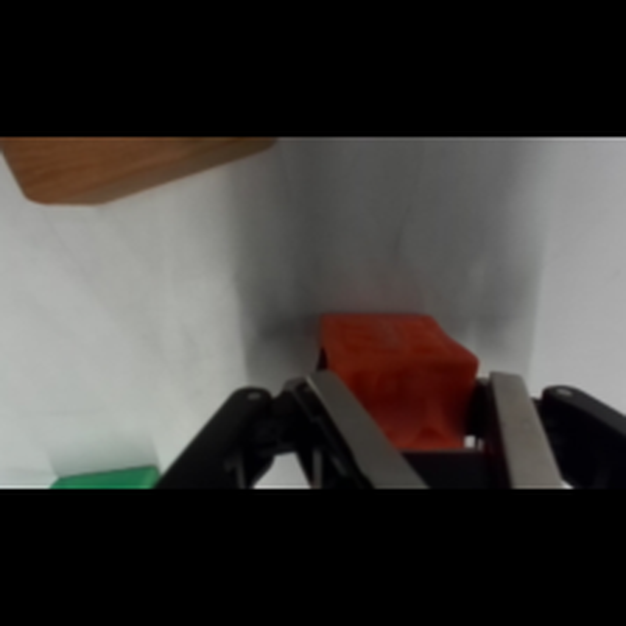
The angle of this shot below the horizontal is 75°.
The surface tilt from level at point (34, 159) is 6°.
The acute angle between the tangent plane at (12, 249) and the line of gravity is 90°.
